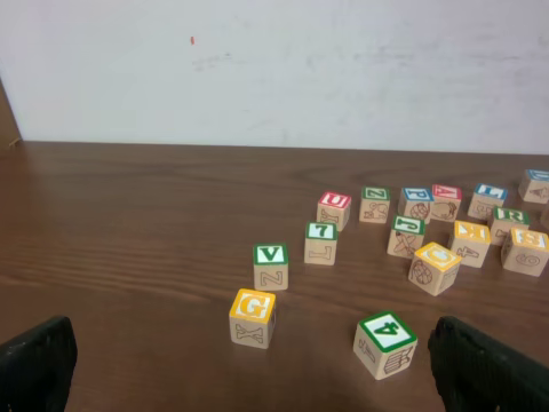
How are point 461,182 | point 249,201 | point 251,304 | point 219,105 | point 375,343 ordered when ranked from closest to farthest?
1. point 375,343
2. point 251,304
3. point 249,201
4. point 461,182
5. point 219,105

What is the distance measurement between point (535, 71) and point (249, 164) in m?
0.42

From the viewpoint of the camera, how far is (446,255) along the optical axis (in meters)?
0.34

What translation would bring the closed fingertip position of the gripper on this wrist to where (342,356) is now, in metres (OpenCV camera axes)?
(0.058, 0.080, 0.188)

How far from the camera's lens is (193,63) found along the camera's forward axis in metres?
0.57

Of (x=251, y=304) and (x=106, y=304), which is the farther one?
(x=106, y=304)

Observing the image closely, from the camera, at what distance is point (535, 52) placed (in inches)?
20.71

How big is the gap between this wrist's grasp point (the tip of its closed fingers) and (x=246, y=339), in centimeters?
20.4

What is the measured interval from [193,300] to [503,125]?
52.7cm

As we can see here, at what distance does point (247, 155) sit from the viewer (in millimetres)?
597

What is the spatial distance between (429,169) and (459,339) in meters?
0.50

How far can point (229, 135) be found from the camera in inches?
24.75

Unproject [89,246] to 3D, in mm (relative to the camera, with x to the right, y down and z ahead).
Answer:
(-203, 44, 393)

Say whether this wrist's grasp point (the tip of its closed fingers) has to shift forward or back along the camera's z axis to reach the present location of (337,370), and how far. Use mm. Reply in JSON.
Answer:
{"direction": "forward", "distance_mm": 179}

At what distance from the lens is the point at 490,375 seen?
73 millimetres

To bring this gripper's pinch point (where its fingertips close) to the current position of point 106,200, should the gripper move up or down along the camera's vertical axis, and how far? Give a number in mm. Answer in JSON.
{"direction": "up", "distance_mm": 41}

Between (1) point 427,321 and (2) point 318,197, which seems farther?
(2) point 318,197

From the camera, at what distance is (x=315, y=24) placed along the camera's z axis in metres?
0.53

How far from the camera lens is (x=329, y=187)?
50.5cm

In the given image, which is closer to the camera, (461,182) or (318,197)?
(318,197)

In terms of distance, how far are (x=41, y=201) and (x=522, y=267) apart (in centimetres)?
55.8

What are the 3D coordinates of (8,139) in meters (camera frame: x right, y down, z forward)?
(-0.486, -0.122, 0.642)

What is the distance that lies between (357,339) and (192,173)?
13.88 inches

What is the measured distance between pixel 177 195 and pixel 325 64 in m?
0.29

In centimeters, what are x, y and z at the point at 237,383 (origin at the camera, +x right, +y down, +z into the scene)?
(-2.7, 12.6, 26.2)

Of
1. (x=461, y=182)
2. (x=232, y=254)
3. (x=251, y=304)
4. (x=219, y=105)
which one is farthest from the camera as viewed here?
(x=219, y=105)

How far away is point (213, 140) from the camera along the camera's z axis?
636 mm
